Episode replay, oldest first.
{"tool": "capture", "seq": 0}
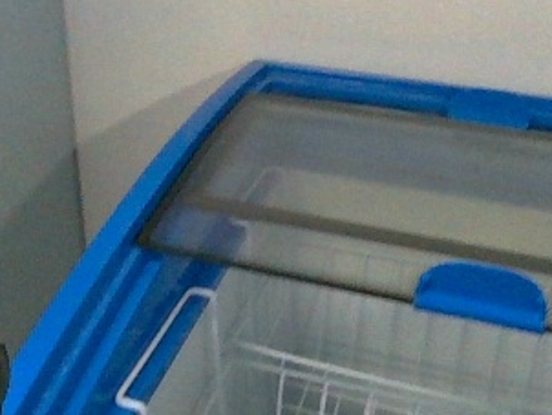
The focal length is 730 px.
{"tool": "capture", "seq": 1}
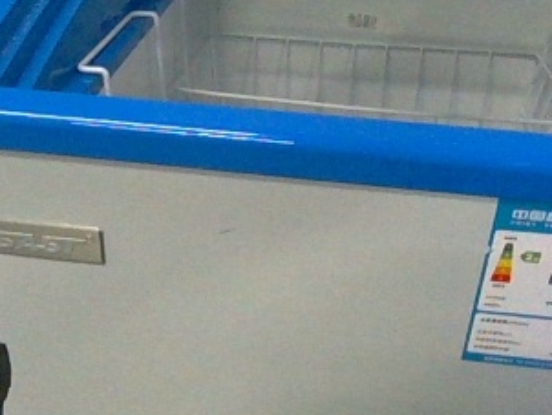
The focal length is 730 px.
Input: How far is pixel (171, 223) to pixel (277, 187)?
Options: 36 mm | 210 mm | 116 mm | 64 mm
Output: 64 mm
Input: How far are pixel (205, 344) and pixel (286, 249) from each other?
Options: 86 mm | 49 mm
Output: 86 mm
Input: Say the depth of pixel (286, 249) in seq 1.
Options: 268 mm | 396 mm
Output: 396 mm
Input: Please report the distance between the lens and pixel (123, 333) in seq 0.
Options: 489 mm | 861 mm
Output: 489 mm
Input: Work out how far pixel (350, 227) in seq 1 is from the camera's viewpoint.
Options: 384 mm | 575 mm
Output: 384 mm
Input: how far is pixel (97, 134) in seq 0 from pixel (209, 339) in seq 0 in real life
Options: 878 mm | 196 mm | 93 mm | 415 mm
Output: 415 mm
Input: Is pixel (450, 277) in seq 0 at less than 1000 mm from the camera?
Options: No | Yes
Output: Yes
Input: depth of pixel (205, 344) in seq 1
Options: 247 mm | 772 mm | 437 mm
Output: 437 mm
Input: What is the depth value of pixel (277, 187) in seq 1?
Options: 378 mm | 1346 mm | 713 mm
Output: 378 mm
